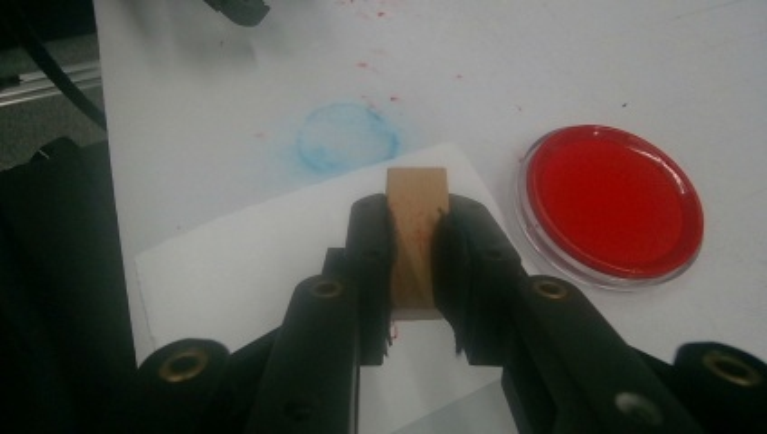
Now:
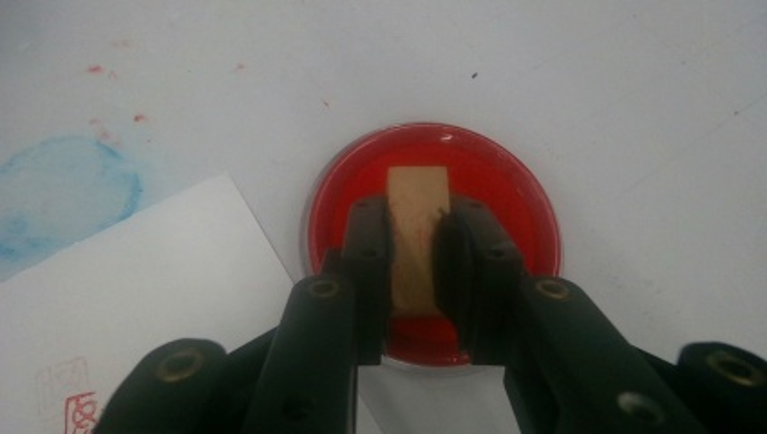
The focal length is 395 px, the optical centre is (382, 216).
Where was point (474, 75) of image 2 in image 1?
[624, 104]
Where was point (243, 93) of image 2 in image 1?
[462, 93]
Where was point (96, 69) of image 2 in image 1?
[364, 65]
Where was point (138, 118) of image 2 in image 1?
[393, 99]
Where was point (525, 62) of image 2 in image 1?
[662, 101]
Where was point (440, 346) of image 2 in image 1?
[623, 264]
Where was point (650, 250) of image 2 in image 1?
[766, 242]
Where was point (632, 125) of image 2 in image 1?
[748, 155]
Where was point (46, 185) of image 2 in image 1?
[336, 131]
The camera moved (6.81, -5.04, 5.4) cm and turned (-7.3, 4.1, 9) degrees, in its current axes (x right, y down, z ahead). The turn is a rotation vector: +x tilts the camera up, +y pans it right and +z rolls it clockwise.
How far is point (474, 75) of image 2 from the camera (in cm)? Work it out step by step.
In image 1: (624, 104)
Lens distortion: small
With the camera's turn undone = (624, 104) rotated by (7.3, -4.1, -9) degrees = (574, 18)
Disparity in x = 574 - 474 = 100 px
Pixels from centre = 574 - 382 = 192 px
Depth = (focal length * move right - pixels from centre * move ahead) / disparity = (395 * 6.81 - 192 * 5.4) / 100 = (2689.95 - 1036.8) / 100 = 1653.15 / 100 = 16.5 cm
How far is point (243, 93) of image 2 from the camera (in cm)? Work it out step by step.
In image 1: (462, 93)
Lens distortion: small
With the camera's turn undone = (462, 93) rotated by (7.3, -4.1, -9) degrees = (411, 28)
Disparity in x = 411 - 243 = 168 px
Pixels from centre = 411 - 382 = 29 px
Depth = (focal length * move right - pixels from centre * move ahead) / disparity = (395 * 6.81 - 29 * 5.4) / 168 = (2689.95 - 156.6) / 168 = 2533.35 / 168 = 15.1 cm
